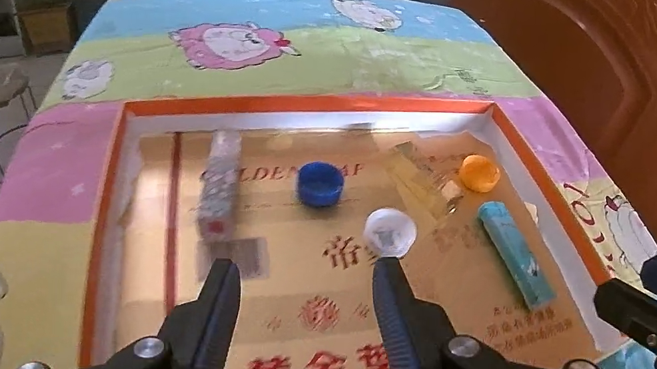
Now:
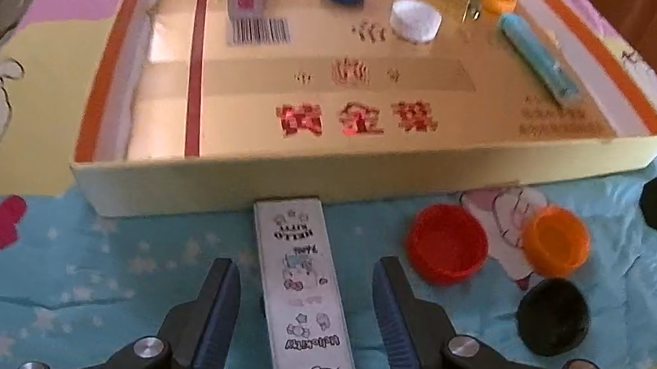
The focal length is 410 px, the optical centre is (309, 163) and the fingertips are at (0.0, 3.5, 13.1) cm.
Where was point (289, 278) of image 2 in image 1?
out of view
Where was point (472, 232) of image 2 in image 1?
out of view
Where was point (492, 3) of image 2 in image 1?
[473, 183]
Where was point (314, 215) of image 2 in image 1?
out of view
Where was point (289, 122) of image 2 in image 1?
out of view
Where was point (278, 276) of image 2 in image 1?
out of view
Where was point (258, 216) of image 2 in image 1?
out of view
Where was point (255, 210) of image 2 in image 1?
out of view
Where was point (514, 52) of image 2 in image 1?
[490, 250]
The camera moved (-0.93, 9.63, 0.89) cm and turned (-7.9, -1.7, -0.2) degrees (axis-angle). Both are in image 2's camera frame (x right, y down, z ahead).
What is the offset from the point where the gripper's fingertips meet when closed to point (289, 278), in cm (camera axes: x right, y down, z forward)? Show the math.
Match in image 1: out of view, so can't triangulate
Depth ≈ 12.8 cm
Right of the camera = (x - centre x) * depth / focal length = (289 - 309) * 12.8 / 410 = -0.6 cm
Down from the camera = (y - centre y) * depth / focal length = (278 - 163) * 12.8 / 410 = 3.6 cm
Offset = (right, down, depth) - fingertips = (-0.6, 3.6, 12.8) - (0.0, 3.5, 13.1) = (-0.6, 0.1, -0.3) cm
Would the fingertips close on that exact spot? yes
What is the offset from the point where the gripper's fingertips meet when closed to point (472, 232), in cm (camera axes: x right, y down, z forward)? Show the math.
Match in image 1: out of view, so can't triangulate
Depth ≈ 14.6 cm
Right of the camera ≈ 6.2 cm
Down from the camera ≈ 2.6 cm
Offset = (right, down, depth) - fingertips = (6.2, 2.6, 14.6) - (0.0, 3.5, 13.1) = (6.2, -0.9, 1.5) cm
Would the fingertips close on that exact spot? no
